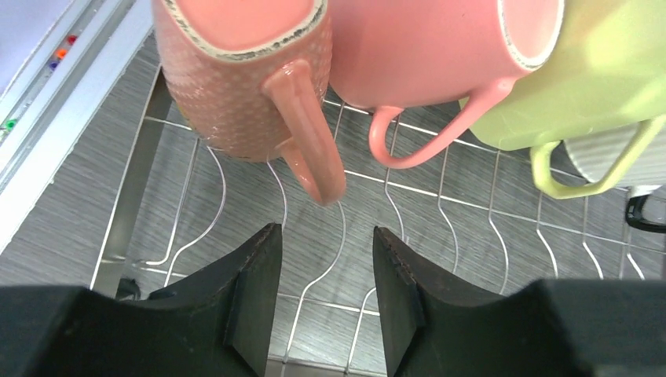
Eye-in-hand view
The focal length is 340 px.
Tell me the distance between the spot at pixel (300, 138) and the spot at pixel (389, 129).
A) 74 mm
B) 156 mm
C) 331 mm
B
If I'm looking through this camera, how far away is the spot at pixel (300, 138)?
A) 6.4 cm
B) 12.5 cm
B
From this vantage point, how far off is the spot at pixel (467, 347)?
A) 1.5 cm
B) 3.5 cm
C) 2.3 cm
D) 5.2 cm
D
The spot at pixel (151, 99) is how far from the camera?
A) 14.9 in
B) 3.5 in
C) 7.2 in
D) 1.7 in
C
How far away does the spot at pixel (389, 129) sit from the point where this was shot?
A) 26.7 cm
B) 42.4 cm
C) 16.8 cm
A
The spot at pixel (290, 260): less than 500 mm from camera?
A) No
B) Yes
B
